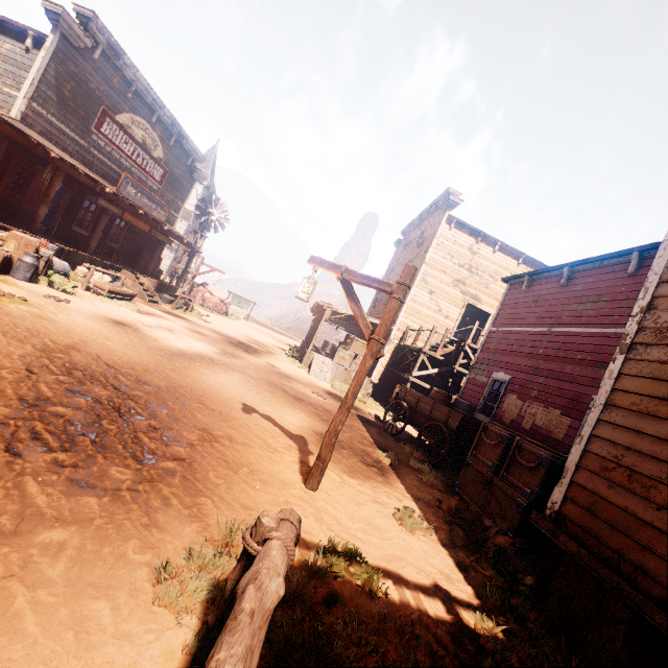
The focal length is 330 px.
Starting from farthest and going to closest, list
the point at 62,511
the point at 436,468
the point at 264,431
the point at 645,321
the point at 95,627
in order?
the point at 436,468, the point at 264,431, the point at 645,321, the point at 62,511, the point at 95,627

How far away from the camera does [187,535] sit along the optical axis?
110 inches

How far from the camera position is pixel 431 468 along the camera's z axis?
27.3ft

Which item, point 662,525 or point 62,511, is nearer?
point 62,511

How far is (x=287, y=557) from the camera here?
1731 mm

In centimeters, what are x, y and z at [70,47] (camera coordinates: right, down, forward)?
(-924, -1005, 1171)

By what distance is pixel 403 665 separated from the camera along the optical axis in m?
2.32

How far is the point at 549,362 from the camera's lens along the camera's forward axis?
9477 mm

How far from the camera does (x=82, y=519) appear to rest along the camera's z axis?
98.3 inches

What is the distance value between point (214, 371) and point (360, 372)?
5.40 m

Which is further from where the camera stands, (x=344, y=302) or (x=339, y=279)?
(x=344, y=302)

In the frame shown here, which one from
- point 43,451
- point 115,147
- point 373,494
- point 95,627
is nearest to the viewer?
point 95,627

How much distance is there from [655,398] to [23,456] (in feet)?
20.8

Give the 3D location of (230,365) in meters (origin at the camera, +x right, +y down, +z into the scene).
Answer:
(-3.18, 0.97, 10.22)

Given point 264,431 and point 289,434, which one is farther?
point 289,434

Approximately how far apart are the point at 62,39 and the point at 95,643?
56.1ft

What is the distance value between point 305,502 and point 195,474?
137 cm

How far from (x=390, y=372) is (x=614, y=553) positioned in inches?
599

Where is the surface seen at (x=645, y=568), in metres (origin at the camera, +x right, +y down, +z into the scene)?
(2.98, 2.24, 3.20)

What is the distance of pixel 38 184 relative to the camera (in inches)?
610

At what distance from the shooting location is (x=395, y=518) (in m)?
4.79

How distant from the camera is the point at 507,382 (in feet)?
35.3

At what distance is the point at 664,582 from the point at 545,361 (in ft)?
24.5
